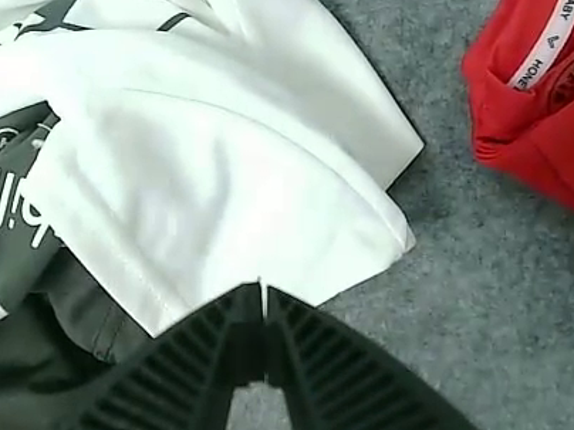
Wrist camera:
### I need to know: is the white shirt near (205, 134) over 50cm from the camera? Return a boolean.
false

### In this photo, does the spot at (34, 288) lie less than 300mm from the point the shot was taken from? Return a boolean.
true

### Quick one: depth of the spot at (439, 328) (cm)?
I'd say 27.8cm.

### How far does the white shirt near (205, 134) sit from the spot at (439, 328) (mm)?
Straight line: 133mm.

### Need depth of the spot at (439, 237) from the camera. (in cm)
Depth: 28.1cm.

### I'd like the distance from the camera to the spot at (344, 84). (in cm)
About 27.9cm from the camera.

